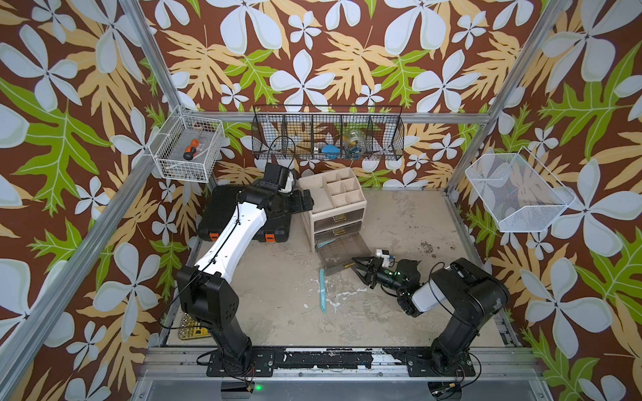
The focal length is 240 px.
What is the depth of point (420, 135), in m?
1.036
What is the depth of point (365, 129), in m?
0.981
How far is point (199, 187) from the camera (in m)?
1.132
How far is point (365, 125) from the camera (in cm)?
96.4
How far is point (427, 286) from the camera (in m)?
0.632
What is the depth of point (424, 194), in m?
1.228
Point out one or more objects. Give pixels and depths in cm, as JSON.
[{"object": "blue fruit knife", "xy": [322, 282], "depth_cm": 92.0}, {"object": "white mesh corner basket", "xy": [521, 193], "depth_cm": 82.4}, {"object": "blue item in basket", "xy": [330, 150], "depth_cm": 96.9}]
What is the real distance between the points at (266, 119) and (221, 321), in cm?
73.8
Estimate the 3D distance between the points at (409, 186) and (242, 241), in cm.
100.2
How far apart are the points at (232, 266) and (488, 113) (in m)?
1.066
